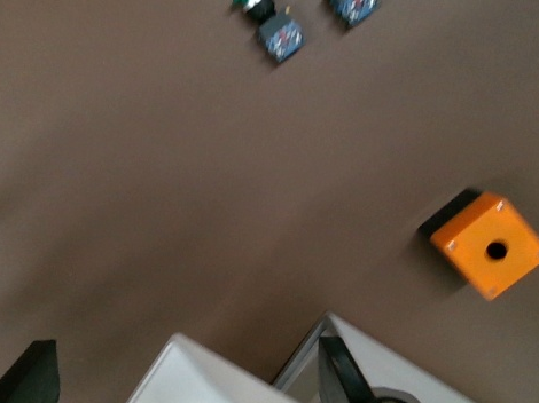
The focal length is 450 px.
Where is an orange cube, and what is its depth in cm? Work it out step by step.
Location: (487, 242)
Edge pixels: (460, 210), (519, 280)
Size in the image = √((519 - 460)² + (280 - 210)²) = 92 px
Physical size ≈ 8.7 cm
Distance from the camera = focal length × physical size / size in the image = 450 × 8.7 / 92 = 42.6 cm
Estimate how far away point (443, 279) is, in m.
0.504
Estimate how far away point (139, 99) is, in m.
0.475
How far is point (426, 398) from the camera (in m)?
0.525
